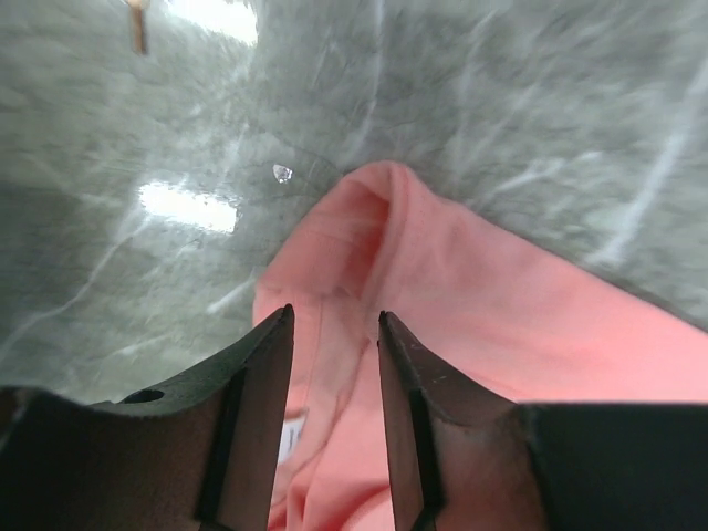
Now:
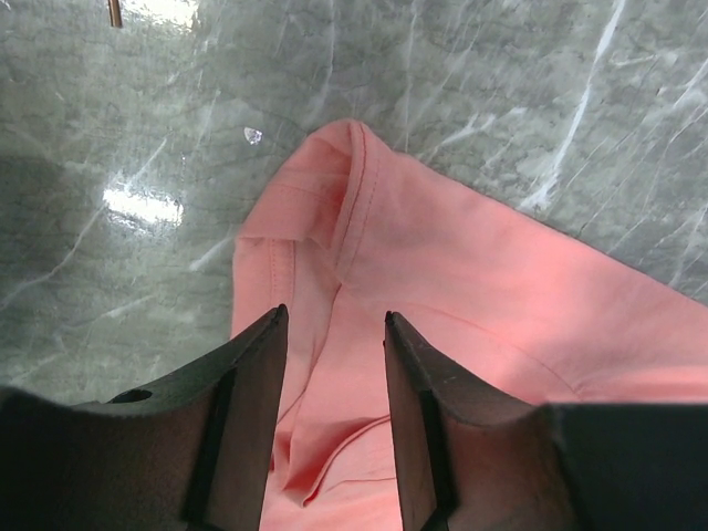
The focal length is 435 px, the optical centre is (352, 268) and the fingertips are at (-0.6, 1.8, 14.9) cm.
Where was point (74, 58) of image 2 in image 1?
[95, 87]
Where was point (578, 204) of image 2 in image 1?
[654, 262]
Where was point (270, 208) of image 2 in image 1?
[296, 253]
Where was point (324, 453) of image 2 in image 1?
[342, 514]
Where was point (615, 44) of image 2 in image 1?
out of view
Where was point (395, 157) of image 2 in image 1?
[441, 203]
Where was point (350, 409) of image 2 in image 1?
[371, 469]
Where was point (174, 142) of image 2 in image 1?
[196, 177]
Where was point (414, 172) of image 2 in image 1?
[461, 220]
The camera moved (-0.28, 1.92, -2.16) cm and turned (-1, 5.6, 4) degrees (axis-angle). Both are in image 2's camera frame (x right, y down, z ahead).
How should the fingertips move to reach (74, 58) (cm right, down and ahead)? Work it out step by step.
Same point in image 1: (95, 87)
Lens distortion: small
Corrected for the turn = (95, 87) rotated by (1, -5.6, -4) degrees = (18, 87)
Shift in x = 18 - 74 = -56 px
Pixels from centre = 18 - 352 = -334 px
Depth = (focal length * move right - pixels from centre * move ahead) / shift = (435 * (-0.28) - (-334) * (-2.16)) / (-56) = (-121.8 - 721.44) / (-56) = -843.24 / (-56) = 15.1 cm
Right of the camera ≈ -9.8 cm
Down from the camera ≈ -7.4 cm
From the fingertips = (right, down, depth) - fingertips = (-9.8, -7.4, 15.1) - (-0.6, 1.8, 14.9) = (-9.2, -9.2, 0.2) cm
Is that point where the fingertips would close? no
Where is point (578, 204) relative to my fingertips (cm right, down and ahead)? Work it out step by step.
Same point in image 1: (654, 262)
Lens distortion: small
Corrected for the turn = (654, 262) rotated by (1, -5.6, -4) degrees = (594, 237)
Shift in y = 237 - 204 = 33 px
Pixels from centre = 237 - 268 = -31 px
Depth = (focal length * move down - pixels from centre * move ahead) / shift = (435 * 1.92 - (-31) * (-2.16)) / 33 = (835.2 - 66.96) / 33 = 768.24 / 33 = 23.3 cm
Right of the camera = (x - centre x) * depth / focal length = (578 - 352) * 23.3 / 435 = 12.1 cm
Down from the camera = (y - centre y) * depth / focal length = (204 - 268) * 23.3 / 435 = -3.4 cm
From the fingertips = (right, down, depth) - fingertips = (12.1, -3.4, 23.3) - (-0.6, 1.8, 14.9) = (12.7, -5.2, 8.4) cm
Is that point where the fingertips would close? no
